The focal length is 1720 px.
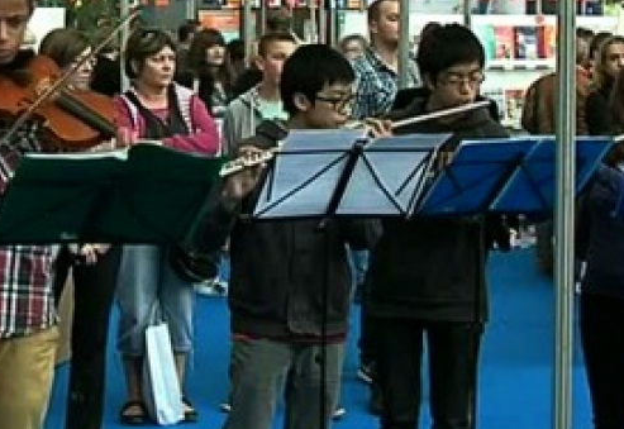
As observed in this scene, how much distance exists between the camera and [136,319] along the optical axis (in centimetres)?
673

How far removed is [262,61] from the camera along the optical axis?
7.47m

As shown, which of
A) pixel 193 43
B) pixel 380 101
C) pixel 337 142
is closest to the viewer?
pixel 337 142

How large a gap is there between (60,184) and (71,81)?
0.24m

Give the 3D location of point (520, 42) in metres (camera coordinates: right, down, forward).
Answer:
(1.59, -1.31, 13.13)

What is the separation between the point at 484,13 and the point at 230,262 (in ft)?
31.4

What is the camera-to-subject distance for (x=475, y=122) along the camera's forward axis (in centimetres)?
481

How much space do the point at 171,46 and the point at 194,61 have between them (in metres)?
4.70

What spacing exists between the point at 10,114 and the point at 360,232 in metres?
1.28

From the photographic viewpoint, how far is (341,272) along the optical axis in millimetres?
4523

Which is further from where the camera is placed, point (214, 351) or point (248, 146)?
point (214, 351)

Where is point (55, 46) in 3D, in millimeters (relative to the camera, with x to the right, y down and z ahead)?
(-881, -577, 5894)

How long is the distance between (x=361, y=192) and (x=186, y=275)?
2.69 meters

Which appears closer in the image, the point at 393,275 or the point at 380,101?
the point at 393,275

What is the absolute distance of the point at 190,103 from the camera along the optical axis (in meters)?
6.43

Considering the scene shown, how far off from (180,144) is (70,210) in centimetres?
175

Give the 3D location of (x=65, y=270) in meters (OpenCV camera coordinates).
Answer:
(-0.85, 0.19, 5.93)

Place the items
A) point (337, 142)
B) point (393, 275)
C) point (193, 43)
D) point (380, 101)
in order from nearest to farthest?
point (337, 142), point (393, 275), point (380, 101), point (193, 43)

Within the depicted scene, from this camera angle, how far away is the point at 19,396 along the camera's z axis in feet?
12.3

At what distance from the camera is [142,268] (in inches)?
266

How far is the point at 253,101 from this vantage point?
7.11m

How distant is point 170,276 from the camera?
6.84 m
